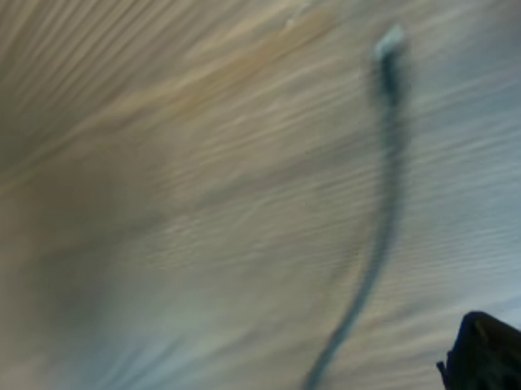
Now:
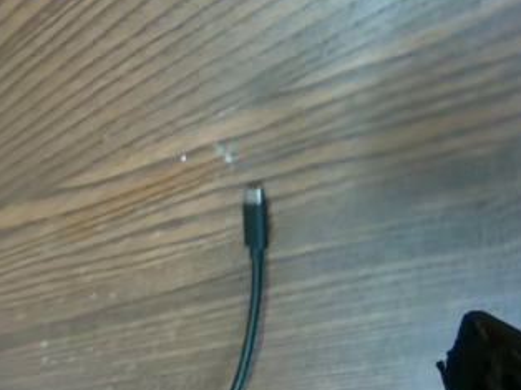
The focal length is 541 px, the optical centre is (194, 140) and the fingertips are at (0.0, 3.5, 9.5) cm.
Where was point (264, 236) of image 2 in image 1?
[393, 88]
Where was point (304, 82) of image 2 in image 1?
out of view
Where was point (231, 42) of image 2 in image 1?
out of view
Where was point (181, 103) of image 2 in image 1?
out of view
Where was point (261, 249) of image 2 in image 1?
[395, 99]
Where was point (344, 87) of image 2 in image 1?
out of view
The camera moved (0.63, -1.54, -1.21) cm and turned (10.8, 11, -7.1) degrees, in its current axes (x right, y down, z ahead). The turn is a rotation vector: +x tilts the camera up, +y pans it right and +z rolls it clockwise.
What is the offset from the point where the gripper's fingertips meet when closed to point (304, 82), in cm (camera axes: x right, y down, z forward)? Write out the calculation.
Same point in image 1: out of view, so can't triangulate
Estimated depth ≈ 23.4 cm
Right of the camera = (x − centre x) × depth / focal length = (304 − 194) × 23.4 / 541 = 4.8 cm
Down from the camera = (y − centre y) × depth / focal length = (82 − 140) × 23.4 / 541 = -2.5 cm
Offset = (right, down, depth) − fingertips = (4.8, -2.5, 23.4) − (0.0, 3.5, 9.5) = (4.8, -6.0, 13.9) cm
Would closing now pinch that exact spot? no
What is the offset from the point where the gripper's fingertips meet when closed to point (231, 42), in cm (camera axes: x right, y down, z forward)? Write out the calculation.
Same point in image 1: out of view, so can't triangulate
Estimated depth ≈ 24.3 cm
Right of the camera = (x − centre x) × depth / focal length = (231 − 194) × 24.3 / 541 = 1.7 cm
Down from the camera = (y − centre y) × depth / focal length = (42 − 140) × 24.3 / 541 = -4.4 cm
Offset = (right, down, depth) − fingertips = (1.7, -4.4, 24.3) − (0.0, 3.5, 9.5) = (1.7, -7.9, 14.8) cm
Would closing now pinch that exact spot? no
